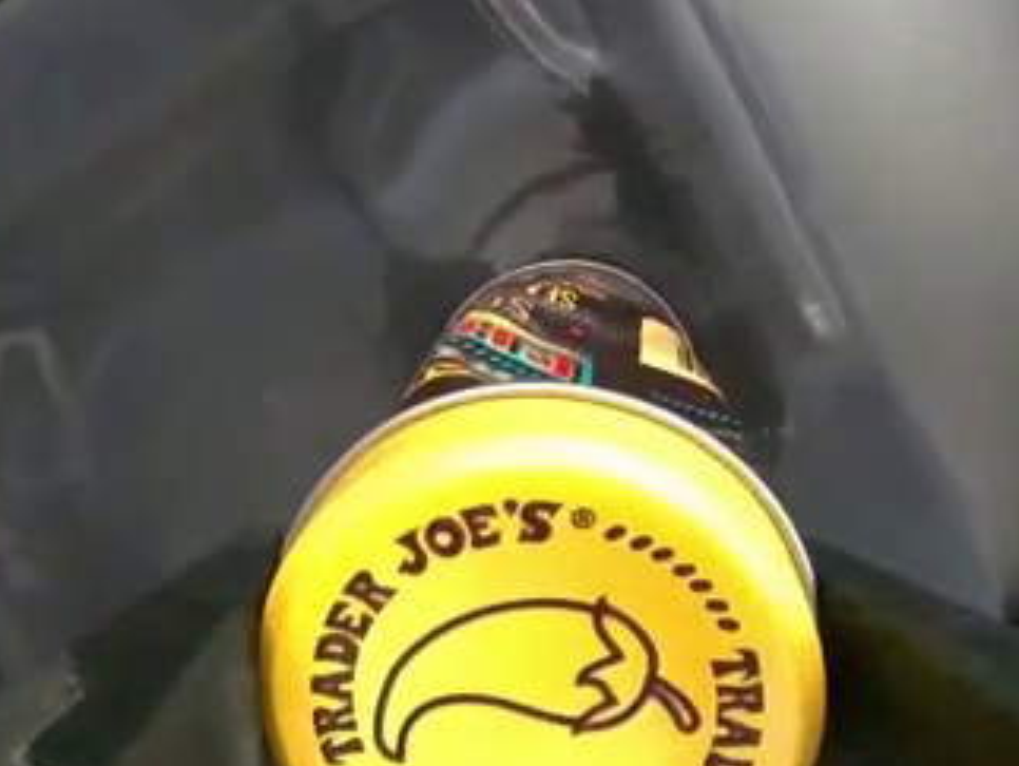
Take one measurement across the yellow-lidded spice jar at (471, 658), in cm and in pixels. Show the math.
Real size: about 4.5 cm
Endpoints: (280, 764), (771, 494)
Size in the image = sqrt((771 - 280)^2 + (764 - 494)^2) = 560 px
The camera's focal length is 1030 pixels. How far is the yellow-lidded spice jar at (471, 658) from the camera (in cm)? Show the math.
Distance = focal length * real size / size in the image = 1030 * 4.5 / 560 = 8.3 cm
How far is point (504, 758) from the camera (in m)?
0.082
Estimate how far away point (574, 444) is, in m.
0.076
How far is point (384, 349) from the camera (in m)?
0.196
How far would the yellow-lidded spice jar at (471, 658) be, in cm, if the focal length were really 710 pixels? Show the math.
Distance = focal length * real size / size in the image = 710 * 4.5 / 560 = 5.7 cm
